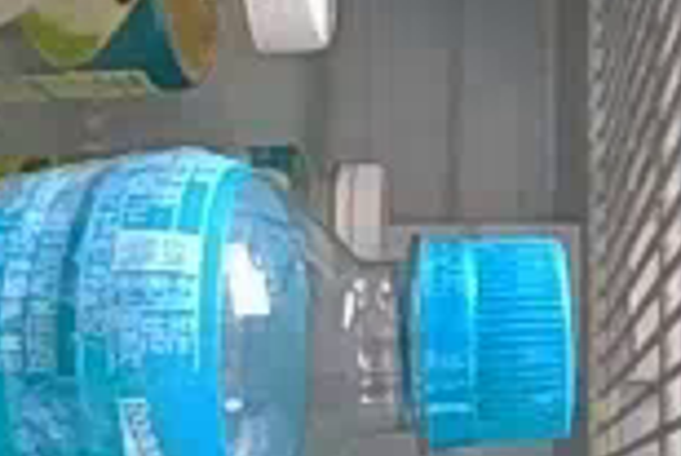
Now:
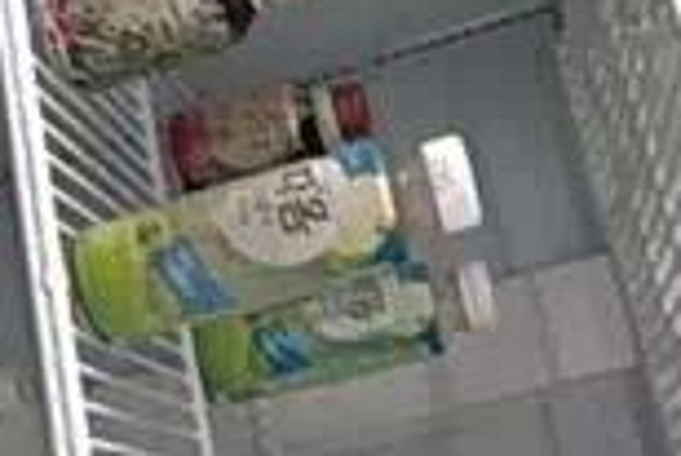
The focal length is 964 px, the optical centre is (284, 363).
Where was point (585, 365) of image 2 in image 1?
hidden
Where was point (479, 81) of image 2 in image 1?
out of view
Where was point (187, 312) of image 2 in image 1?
out of view
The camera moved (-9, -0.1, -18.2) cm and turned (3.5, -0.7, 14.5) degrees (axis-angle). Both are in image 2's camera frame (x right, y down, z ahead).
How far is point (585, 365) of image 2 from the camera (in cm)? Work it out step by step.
Same point in image 1: hidden, so can't triangulate
Estimated depth ≈ 68.1 cm
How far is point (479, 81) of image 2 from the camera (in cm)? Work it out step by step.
Same point in image 1: out of view, so can't triangulate
Estimated depth ≈ 73.1 cm
